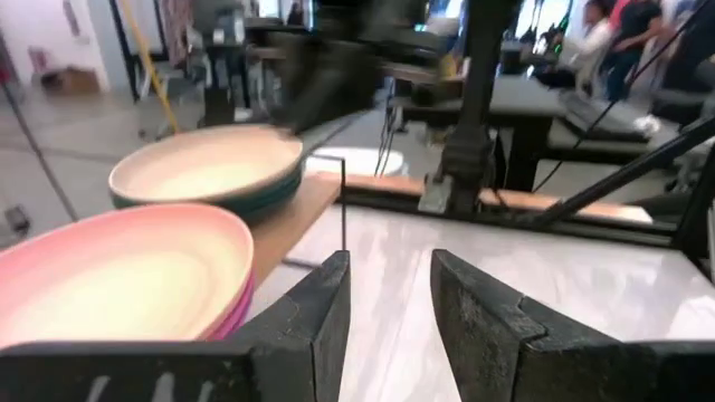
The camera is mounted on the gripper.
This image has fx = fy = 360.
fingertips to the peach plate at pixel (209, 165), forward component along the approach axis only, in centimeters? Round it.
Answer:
30cm.
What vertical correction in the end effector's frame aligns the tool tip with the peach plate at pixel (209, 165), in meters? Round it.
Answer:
Down by 0.04m.
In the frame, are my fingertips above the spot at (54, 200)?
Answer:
No.
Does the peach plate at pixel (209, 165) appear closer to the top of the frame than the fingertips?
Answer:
Yes.
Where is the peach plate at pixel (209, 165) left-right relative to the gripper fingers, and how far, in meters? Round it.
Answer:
Left by 0.18m.
